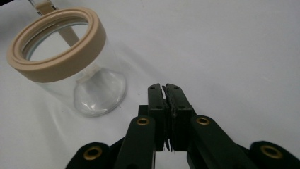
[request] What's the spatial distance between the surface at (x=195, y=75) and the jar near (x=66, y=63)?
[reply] 14.2 cm.
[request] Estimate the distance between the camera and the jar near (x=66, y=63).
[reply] 11.3 cm.
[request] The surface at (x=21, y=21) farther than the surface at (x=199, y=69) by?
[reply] 13.4 cm.
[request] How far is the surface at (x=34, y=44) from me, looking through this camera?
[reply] 14.1 cm.
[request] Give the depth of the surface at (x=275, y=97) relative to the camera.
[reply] 16.2 cm.
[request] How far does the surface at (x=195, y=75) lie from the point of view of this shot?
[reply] 19.1 cm.
